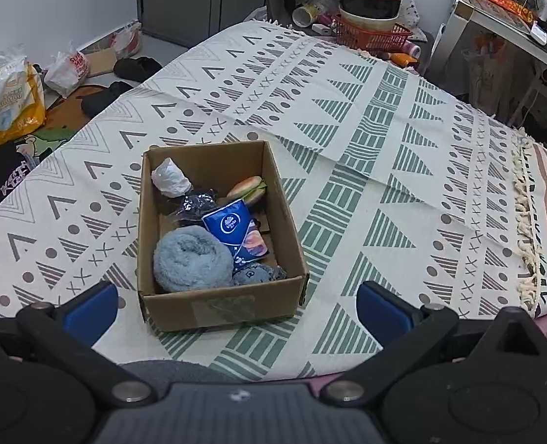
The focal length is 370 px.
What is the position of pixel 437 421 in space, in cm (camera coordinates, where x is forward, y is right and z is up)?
(5.2, 2.9, -3.5)

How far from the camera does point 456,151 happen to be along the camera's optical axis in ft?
2.04

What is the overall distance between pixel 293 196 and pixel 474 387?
0.46 metres

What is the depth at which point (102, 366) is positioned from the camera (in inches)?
2.60

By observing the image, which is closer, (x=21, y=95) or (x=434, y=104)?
(x=434, y=104)

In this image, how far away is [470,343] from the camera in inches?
3.39

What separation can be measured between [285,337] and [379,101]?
50.9cm

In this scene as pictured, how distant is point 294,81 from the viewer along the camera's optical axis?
684 mm

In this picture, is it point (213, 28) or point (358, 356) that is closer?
point (358, 356)

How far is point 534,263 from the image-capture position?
47.2 centimetres

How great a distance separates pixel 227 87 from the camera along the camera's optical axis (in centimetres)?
65.2

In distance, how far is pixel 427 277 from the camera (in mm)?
457

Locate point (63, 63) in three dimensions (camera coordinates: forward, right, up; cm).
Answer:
(117.5, -82.5, 62.1)

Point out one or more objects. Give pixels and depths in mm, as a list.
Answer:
- open cardboard box (282, 208): 390 mm
- rolled blue-grey fluffy towel (191, 260): 361 mm
- burger-shaped toy (248, 189): 441 mm
- white crumpled bag (170, 177): 410 mm
- blue tissue pack (235, 231): 409 mm
- red basket (373, 34): 771 mm

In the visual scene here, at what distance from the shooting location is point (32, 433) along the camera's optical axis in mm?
42

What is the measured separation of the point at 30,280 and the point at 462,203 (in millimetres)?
646

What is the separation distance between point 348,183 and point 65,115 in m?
1.16

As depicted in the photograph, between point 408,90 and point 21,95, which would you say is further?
point 21,95
